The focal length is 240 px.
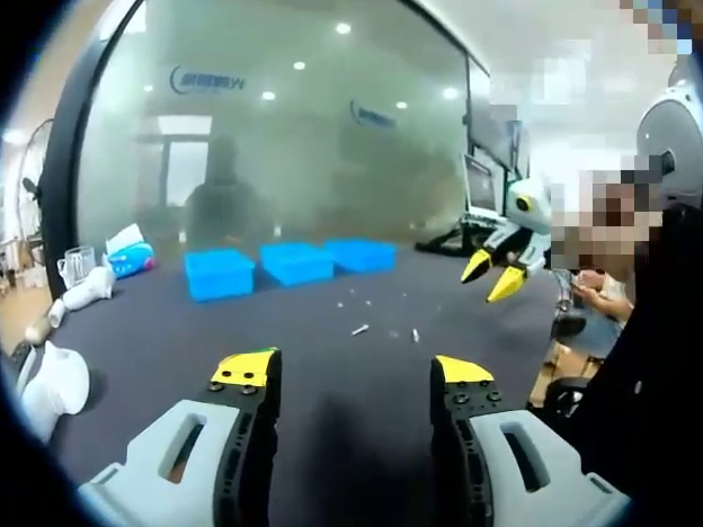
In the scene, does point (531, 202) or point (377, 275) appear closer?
point (531, 202)

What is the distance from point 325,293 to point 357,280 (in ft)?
0.315

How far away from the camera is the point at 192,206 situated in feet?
1.753

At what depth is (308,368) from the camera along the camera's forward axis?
8.39 inches

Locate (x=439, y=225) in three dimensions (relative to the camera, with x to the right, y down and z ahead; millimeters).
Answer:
(489, -208, 1248)

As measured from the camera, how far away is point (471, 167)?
2.706ft

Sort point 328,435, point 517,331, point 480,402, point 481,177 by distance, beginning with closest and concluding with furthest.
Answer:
point 480,402
point 328,435
point 517,331
point 481,177

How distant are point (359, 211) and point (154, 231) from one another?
0.711 meters

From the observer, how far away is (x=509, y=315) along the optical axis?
0.326 metres

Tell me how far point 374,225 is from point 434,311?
64.2 cm

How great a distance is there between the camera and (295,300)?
1.240 feet

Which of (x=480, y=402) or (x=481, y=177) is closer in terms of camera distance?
(x=480, y=402)

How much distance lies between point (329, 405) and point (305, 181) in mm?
691

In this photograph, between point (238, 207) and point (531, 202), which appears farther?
point (238, 207)

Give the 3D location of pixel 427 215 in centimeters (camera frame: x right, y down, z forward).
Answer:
(38.7, -24.3, 115.8)

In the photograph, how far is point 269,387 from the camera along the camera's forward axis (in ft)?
0.253

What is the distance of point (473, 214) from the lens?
79.3cm

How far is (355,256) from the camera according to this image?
54.9 cm

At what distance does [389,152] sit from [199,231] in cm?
77.3

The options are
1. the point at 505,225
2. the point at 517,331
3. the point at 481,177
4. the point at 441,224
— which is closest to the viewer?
the point at 517,331

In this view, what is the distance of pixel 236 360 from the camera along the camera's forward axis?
8.5 centimetres

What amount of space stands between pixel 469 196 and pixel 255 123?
784 mm

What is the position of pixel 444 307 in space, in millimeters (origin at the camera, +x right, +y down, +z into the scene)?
(151, 74, 365)
